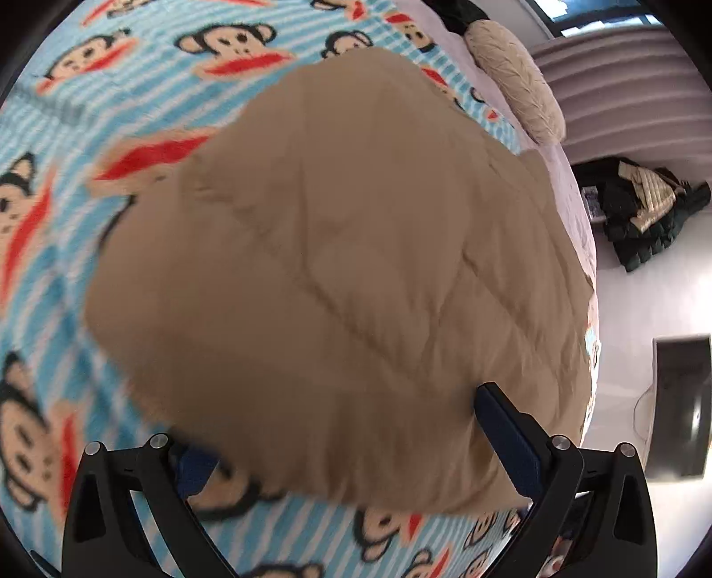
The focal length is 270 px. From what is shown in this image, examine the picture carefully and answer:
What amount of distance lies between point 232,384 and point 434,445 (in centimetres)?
8.9

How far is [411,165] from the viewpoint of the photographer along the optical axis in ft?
0.40

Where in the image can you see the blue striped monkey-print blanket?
(89, 102)

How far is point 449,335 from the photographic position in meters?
0.12

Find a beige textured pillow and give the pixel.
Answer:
[516,80]

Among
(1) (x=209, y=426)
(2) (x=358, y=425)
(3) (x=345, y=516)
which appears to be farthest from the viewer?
(3) (x=345, y=516)

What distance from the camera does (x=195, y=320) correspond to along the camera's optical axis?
76 mm

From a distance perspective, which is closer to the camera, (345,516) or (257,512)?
(257,512)

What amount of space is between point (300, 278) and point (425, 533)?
21.1 centimetres

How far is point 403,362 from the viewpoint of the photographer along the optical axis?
105 millimetres

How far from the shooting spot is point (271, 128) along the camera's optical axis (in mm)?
93

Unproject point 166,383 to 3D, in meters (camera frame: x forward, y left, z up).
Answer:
(0.071, 0.061, -0.025)

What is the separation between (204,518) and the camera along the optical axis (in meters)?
0.08

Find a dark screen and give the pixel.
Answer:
[681,400]

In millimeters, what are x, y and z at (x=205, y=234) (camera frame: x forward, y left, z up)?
(80, 51, 23)

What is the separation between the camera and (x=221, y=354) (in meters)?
0.08

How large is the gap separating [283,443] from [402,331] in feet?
0.20

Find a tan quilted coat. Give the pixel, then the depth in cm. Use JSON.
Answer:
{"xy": [337, 266], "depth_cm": 9.8}

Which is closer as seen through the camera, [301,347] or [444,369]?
[301,347]

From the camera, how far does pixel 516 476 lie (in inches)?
2.67

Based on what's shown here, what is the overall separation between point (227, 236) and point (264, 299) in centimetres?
2.5
